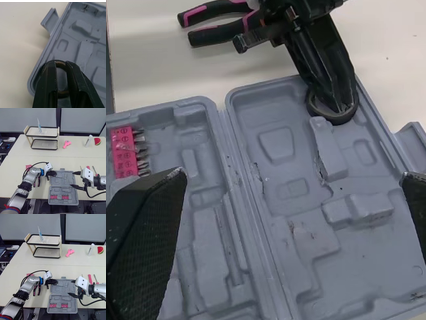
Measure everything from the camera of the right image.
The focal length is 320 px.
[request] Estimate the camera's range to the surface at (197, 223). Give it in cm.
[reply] 21.7 cm
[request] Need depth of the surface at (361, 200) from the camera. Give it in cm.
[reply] 23.0 cm
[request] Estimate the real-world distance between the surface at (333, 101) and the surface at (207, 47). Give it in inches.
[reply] 5.6 in
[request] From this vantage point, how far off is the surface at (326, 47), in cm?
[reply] 23.9 cm
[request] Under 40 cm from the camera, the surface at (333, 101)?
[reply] Yep
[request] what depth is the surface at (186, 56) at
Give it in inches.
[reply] 12.1 in
